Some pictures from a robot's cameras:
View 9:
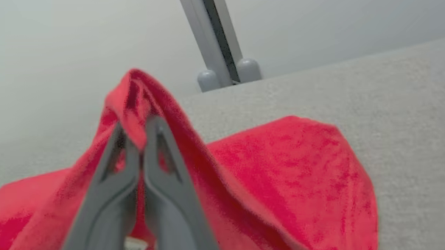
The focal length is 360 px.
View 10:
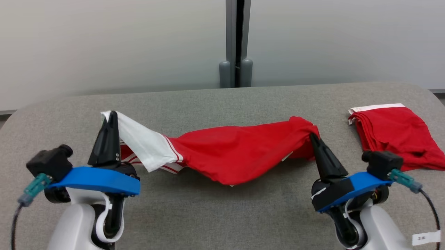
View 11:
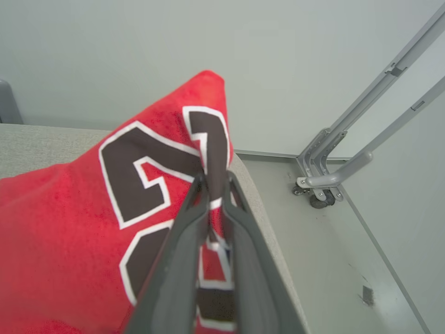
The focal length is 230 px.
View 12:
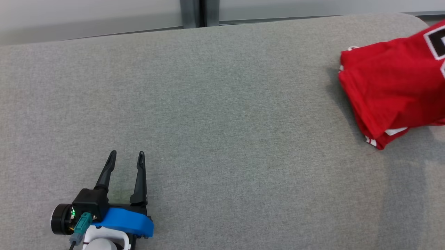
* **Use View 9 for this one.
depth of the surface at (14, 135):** 32.9 inches
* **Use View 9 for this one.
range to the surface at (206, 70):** 27.9 inches
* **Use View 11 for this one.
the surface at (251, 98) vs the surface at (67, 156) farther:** The surface at (251, 98)
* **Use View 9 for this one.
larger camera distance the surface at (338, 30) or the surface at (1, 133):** The surface at (1, 133)
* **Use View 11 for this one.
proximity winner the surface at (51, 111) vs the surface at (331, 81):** The surface at (51, 111)
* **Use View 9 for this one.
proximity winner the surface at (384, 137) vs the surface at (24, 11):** The surface at (384, 137)
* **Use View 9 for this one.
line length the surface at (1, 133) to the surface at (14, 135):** 1.4 inches
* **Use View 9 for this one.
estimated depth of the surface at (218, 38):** 27.4 inches
